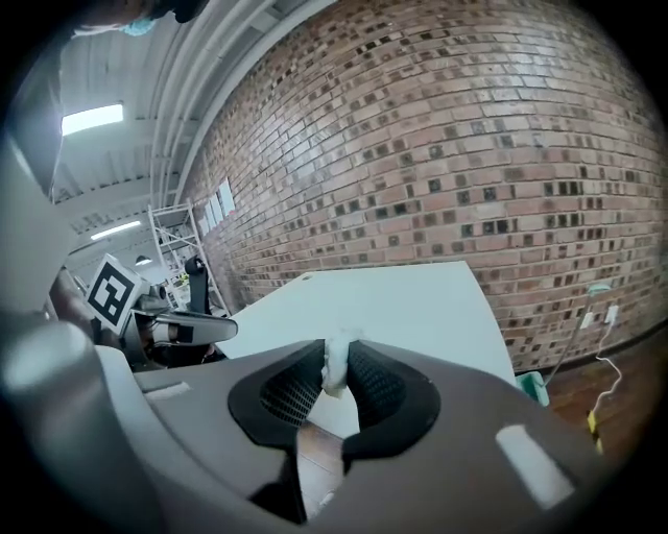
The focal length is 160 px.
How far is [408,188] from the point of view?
529 mm

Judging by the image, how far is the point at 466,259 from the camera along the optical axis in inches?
19.53

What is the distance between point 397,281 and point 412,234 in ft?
0.692

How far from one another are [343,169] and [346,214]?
7.88 inches

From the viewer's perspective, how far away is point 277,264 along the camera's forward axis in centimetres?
107.5

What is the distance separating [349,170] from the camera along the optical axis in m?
0.620

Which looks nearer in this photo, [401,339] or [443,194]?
[401,339]

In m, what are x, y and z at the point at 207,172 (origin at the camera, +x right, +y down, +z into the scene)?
(-1.406, -0.977, 1.306)

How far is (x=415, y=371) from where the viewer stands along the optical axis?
0.195 ft

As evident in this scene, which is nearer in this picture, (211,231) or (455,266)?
(455,266)

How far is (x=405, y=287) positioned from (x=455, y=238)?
11.43 inches

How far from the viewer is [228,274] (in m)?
1.645

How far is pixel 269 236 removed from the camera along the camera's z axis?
1021mm

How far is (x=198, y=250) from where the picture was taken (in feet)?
6.321

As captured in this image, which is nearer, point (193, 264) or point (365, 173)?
point (365, 173)

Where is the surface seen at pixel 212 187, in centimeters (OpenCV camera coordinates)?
(-128.2, -77.6, 130.7)

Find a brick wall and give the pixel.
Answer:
[470,158]
